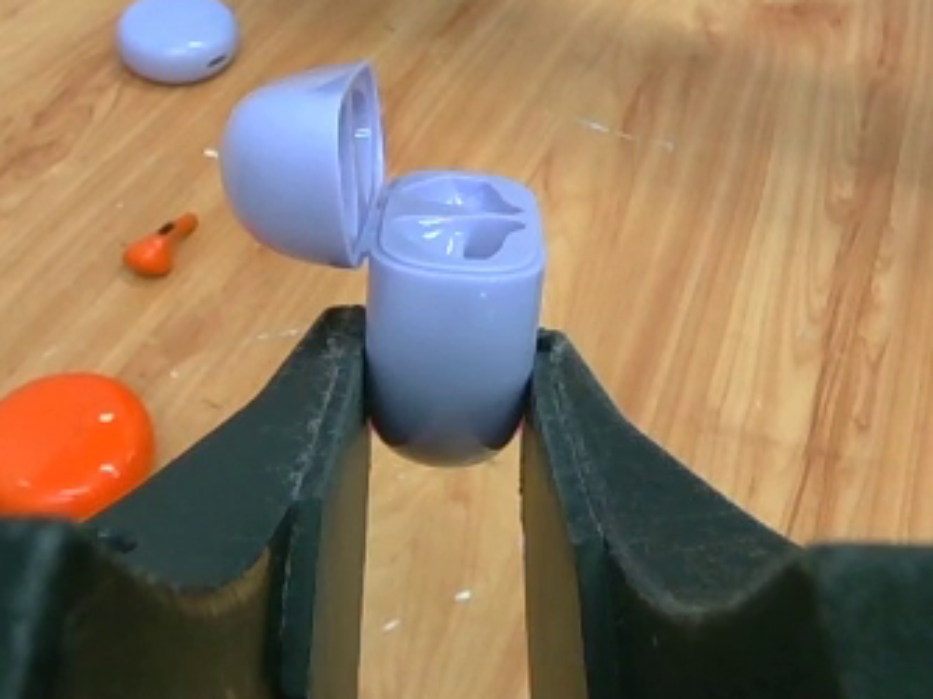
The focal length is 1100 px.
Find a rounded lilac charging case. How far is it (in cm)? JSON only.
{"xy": [451, 247], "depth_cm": 12.5}
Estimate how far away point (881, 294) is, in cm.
38.9
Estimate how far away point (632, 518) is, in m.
0.082
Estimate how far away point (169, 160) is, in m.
0.413
